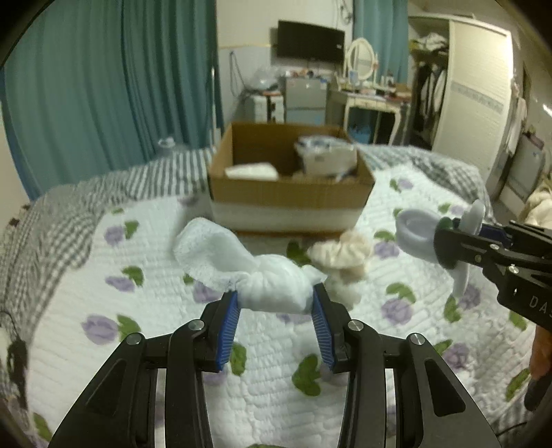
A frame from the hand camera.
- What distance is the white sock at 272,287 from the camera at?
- about 10.9 cm
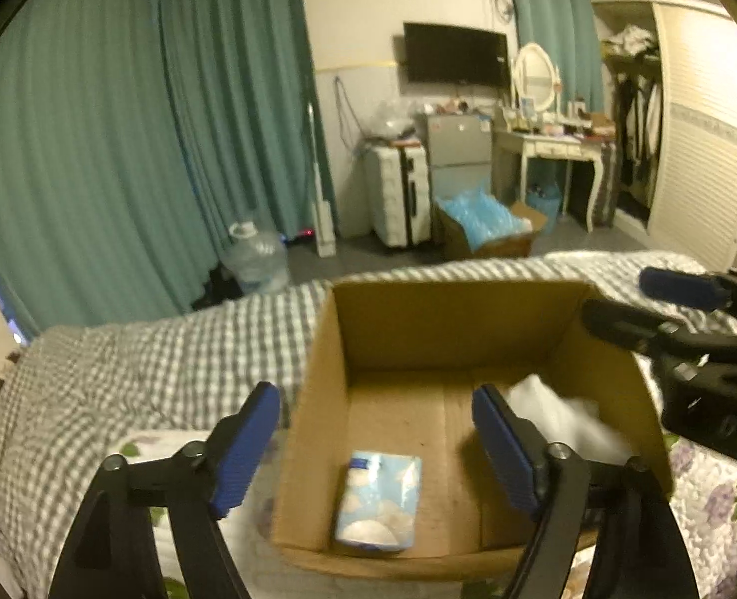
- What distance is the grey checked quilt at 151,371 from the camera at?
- about 32.9 cm
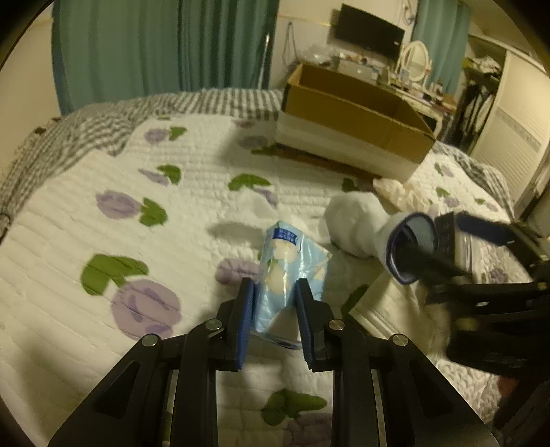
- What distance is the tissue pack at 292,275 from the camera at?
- about 12.0 cm
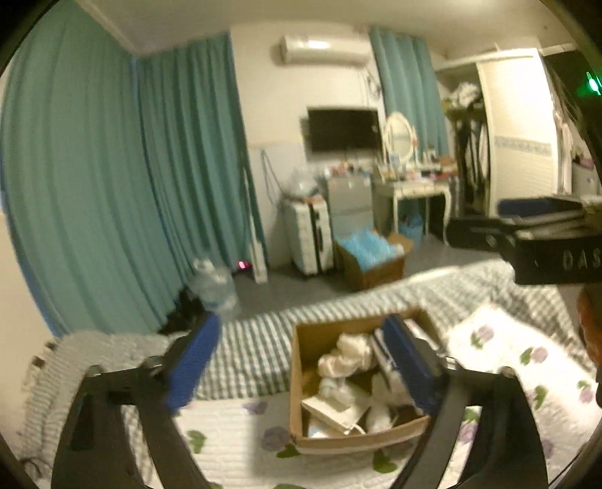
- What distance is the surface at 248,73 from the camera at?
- about 157.7 cm
